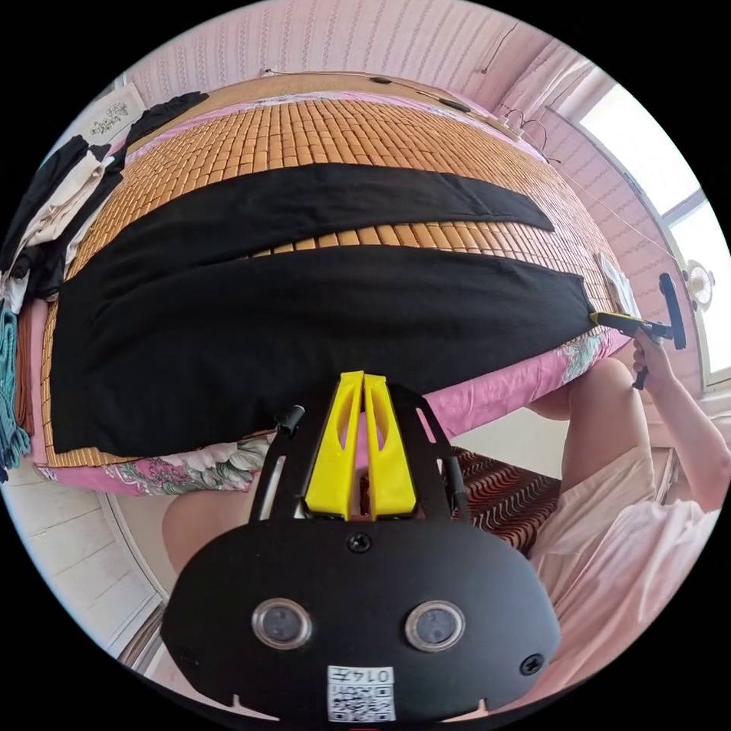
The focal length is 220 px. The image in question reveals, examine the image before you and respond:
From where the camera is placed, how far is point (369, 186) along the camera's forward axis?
253 mm

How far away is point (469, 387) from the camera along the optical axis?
0.731 feet

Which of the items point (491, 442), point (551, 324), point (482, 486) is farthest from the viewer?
point (491, 442)

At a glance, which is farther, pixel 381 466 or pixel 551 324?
pixel 551 324

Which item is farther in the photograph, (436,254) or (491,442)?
(491,442)

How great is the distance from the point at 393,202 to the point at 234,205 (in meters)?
0.216

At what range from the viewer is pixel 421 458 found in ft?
0.243

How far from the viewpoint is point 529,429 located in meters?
0.870

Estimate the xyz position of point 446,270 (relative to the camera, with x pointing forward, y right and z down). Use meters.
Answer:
(0.232, 0.096, -0.113)

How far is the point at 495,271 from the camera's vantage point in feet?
0.821

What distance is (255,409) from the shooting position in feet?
0.567

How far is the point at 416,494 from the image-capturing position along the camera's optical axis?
0.062 m

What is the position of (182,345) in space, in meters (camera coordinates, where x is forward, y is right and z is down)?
(0.164, -0.176, -0.021)

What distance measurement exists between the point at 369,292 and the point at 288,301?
0.077 metres

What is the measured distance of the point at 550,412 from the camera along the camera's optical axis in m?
0.476

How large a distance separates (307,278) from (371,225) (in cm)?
12.1

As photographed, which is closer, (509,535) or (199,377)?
(199,377)

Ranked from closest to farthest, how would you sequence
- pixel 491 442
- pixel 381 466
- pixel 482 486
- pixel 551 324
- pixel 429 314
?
pixel 381 466 → pixel 429 314 → pixel 551 324 → pixel 482 486 → pixel 491 442

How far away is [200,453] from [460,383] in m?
0.279

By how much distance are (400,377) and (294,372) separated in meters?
0.098

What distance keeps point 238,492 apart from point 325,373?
166 mm

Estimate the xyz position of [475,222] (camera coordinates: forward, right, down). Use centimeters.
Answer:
(28.3, 18.0, -23.7)

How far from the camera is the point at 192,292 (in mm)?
167
